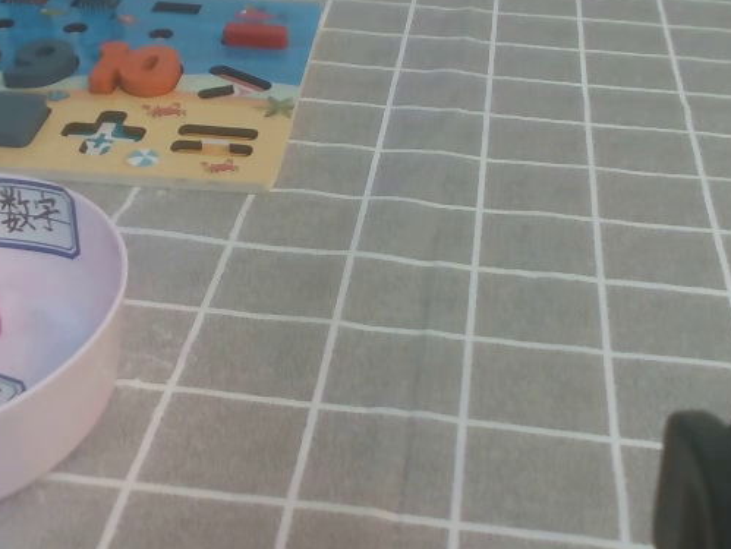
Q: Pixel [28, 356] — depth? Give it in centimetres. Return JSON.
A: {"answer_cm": 31.1}
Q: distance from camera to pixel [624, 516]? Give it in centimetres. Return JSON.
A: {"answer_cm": 25.9}
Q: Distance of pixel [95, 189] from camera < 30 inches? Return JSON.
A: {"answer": true}
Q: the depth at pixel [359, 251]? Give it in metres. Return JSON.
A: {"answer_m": 0.361}
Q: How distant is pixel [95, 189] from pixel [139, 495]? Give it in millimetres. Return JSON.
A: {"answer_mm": 172}
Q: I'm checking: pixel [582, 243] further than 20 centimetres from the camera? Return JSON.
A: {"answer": true}
